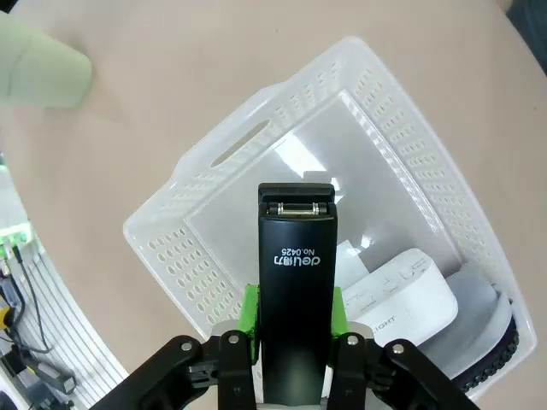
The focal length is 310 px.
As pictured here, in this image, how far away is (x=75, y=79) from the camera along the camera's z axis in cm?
26.1

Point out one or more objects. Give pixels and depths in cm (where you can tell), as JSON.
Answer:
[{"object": "basket floor", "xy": [291, 179]}, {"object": "small black slab", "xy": [297, 273], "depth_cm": 10.8}]

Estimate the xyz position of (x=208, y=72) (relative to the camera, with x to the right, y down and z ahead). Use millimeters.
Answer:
(-61, -131, 266)

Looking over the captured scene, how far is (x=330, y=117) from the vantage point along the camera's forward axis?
25.4cm

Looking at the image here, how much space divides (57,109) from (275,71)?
0.267 meters

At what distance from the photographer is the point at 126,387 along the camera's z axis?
75mm

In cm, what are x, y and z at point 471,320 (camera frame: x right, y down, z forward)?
(14.3, 7.9, 18.1)

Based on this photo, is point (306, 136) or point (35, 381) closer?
point (306, 136)

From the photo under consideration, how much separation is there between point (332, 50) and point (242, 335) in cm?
17.3

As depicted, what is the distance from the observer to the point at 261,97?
188 millimetres

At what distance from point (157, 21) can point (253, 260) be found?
0.266 m

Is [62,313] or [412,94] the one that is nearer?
[412,94]

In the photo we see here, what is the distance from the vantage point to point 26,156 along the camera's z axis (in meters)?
0.311

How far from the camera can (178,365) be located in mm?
88

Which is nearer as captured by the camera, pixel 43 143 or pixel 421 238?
pixel 421 238

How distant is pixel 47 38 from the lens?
0.206m

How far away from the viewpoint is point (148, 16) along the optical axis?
0.878ft

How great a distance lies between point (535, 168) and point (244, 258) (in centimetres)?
30.7
